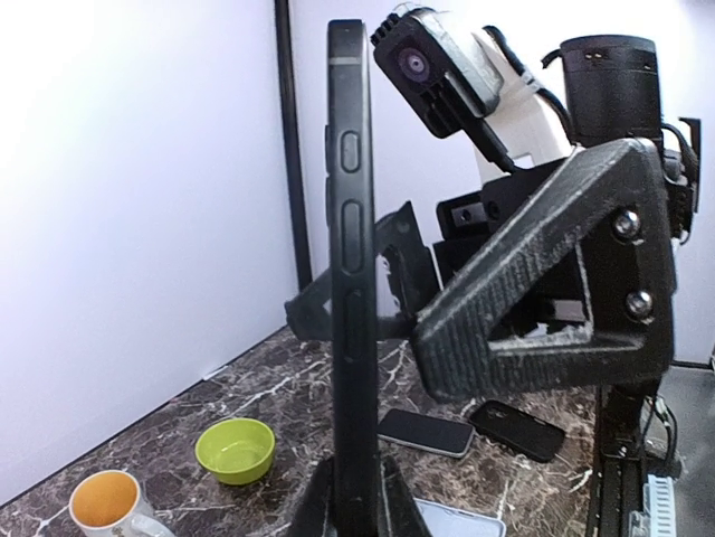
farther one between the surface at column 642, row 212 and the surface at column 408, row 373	surface at column 408, row 373
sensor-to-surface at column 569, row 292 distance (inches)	5.2
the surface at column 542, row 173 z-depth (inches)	4.6
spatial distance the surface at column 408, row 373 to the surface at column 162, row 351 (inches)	18.7
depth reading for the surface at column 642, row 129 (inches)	5.4
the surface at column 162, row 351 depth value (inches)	26.2
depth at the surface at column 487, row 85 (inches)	4.9
